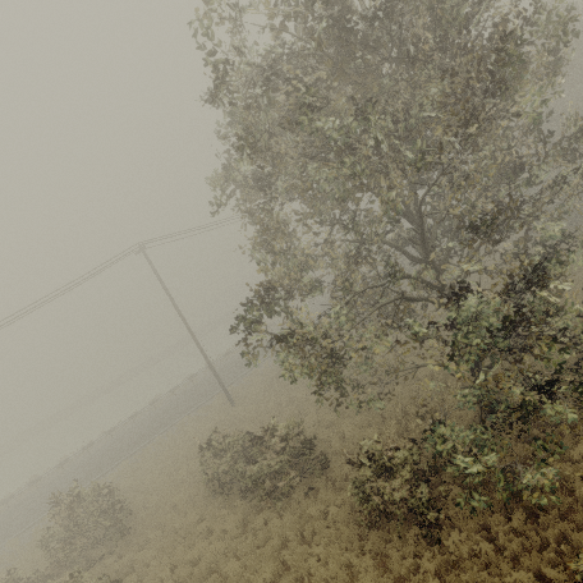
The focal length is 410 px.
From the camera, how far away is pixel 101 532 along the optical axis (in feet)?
64.6

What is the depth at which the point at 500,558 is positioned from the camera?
8.57m

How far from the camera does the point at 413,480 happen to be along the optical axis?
1043 cm

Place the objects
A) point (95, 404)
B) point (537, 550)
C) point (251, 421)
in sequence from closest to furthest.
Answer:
point (537, 550) < point (251, 421) < point (95, 404)

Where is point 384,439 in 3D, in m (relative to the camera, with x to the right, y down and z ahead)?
(3.70, 5.87, 15.53)

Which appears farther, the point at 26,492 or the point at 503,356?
the point at 26,492

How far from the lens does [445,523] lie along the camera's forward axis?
10473 millimetres

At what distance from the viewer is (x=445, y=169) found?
911 cm

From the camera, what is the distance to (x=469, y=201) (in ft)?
35.9

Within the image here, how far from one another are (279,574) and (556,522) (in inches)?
317

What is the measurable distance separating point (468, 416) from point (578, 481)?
4.53 metres

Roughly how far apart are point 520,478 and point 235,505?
1158 centimetres

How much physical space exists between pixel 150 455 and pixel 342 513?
1888 cm

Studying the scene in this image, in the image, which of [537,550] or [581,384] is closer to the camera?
[581,384]

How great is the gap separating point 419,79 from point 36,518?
31.8 metres

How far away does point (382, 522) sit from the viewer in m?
11.7

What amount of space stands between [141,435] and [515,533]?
93.9 ft

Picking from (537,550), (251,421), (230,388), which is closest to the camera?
(537,550)

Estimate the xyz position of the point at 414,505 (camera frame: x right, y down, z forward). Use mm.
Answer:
(3195, 5530, 9919)

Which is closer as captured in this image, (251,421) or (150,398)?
(251,421)

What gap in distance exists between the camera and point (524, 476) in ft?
28.4
